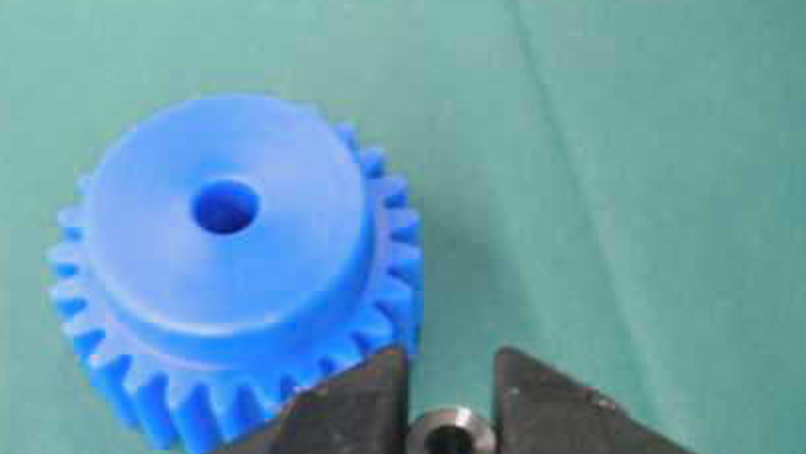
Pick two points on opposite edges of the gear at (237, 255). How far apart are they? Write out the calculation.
True size ≈ 7.9 cm
Opposite edges: (67, 338), (401, 177)
Size in the image = √((401 − 67)² + (338 − 177)²) = 371 px
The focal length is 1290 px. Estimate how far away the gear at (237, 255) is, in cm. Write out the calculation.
Distance = focal length × true size ÷ size in the image = 1290 × 7.9 ÷ 371 = 27.5 cm
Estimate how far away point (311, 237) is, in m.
0.261
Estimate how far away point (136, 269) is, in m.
0.258
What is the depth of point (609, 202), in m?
0.318
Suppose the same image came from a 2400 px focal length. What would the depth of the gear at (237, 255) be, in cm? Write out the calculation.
Distance = focal length × true size ÷ size in the image = 2400 × 7.9 ÷ 371 = 51.1 cm
